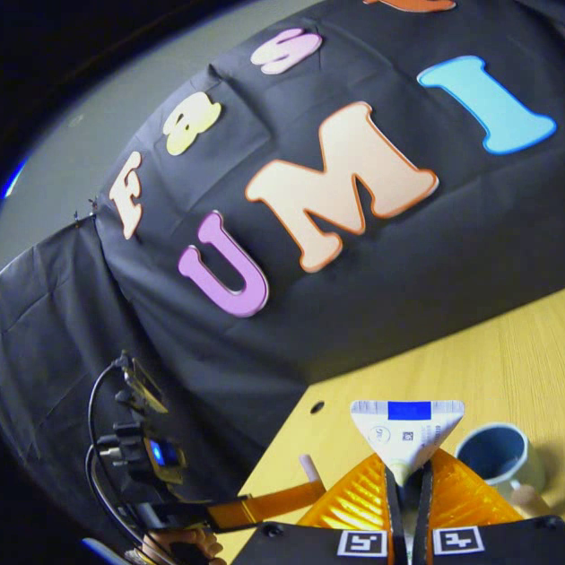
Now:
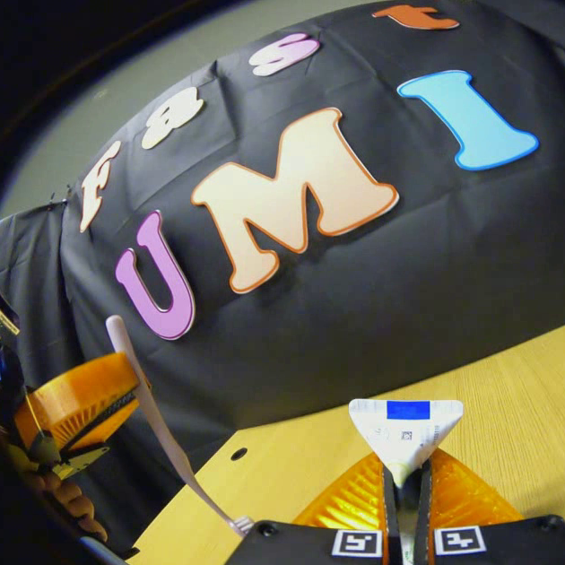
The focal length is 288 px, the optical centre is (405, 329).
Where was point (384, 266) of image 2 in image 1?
[434, 239]
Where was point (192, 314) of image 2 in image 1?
[266, 292]
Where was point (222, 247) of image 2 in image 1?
[287, 235]
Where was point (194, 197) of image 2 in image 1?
[248, 194]
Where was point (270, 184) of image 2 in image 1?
[320, 177]
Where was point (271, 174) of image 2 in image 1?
[319, 168]
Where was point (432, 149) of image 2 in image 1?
[461, 135]
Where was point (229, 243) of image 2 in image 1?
[293, 231]
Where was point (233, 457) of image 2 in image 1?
[312, 411]
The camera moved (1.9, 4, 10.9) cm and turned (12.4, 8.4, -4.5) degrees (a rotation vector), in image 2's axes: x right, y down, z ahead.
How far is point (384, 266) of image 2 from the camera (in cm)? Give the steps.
Match in image 1: (434, 239)
Lens distortion: too large to triangulate
Depth by eye ≈ 45.5 cm
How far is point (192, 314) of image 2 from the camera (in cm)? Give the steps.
Match in image 1: (266, 292)
Lens distortion: too large to triangulate
Depth by eye ≈ 47.9 cm
